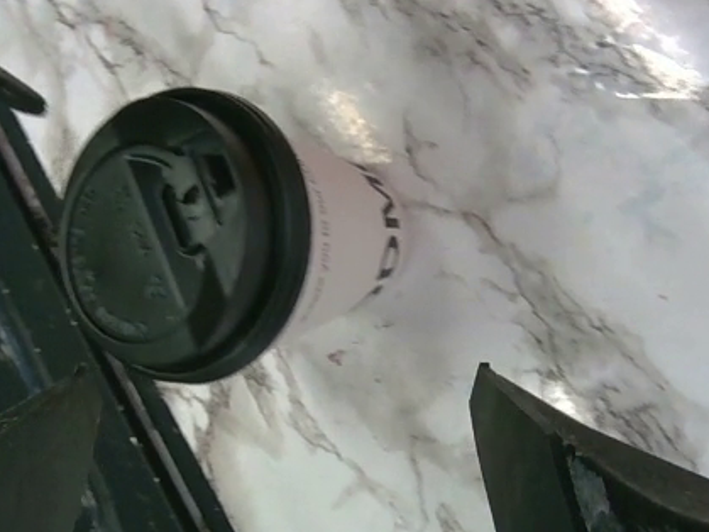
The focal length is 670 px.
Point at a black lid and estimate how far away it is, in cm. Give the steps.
Position in the image: (181, 243)
Endpoints: (164, 378), (205, 91)
Span in the image = sqrt((205 - 164)**2 + (378 - 91)**2) = 290 px
True span ~ 8.4 cm
Depth = focal length * true span / span in the image = 670 * 8.4 / 290 = 19.4 cm
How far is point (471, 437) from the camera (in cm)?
27.8
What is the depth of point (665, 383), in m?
0.238
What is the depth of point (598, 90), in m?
0.239
